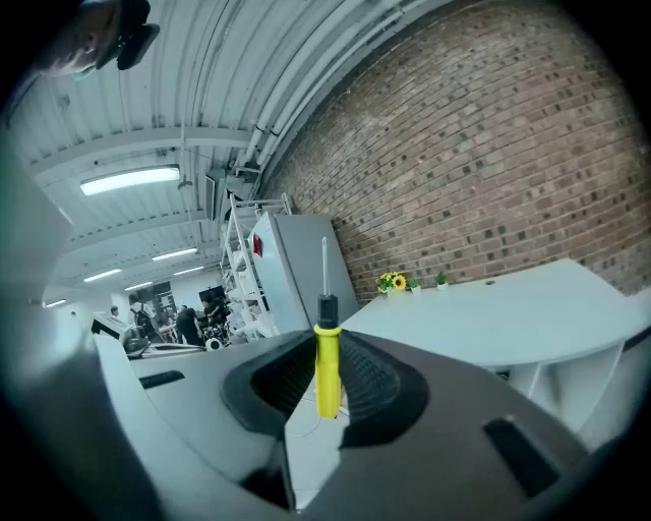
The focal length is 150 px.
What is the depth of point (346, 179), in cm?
111.0
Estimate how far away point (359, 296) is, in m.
1.28
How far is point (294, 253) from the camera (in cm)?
94.6
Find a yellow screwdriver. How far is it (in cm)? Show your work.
Pixel: (328, 361)
Edges: (314, 328), (340, 328)
Apparent span = 340 - 314 = 26 px
True span: about 1.8 cm
Distance = focal length * true span / apparent span = 150 * 1.8 / 26 = 10.4 cm
